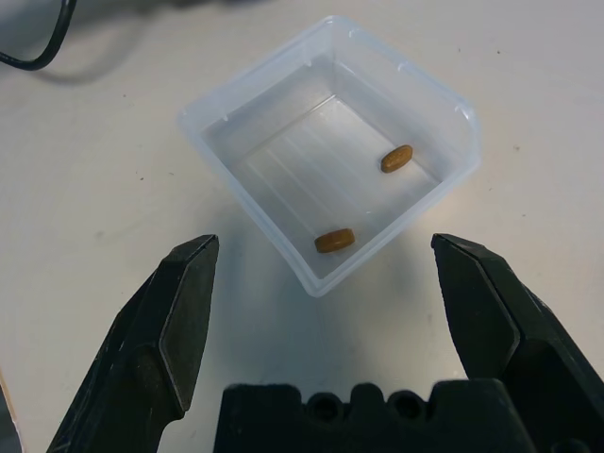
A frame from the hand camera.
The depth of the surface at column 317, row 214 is 17.7 centimetres.
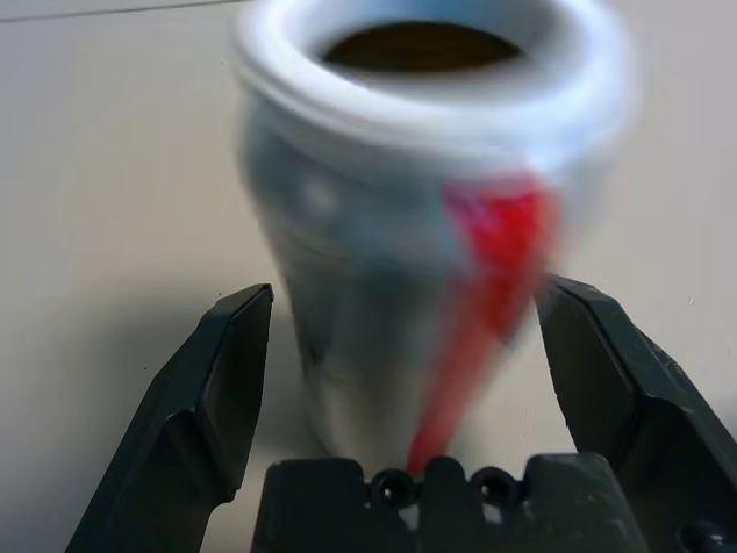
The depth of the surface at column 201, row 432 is 8.0 centimetres.
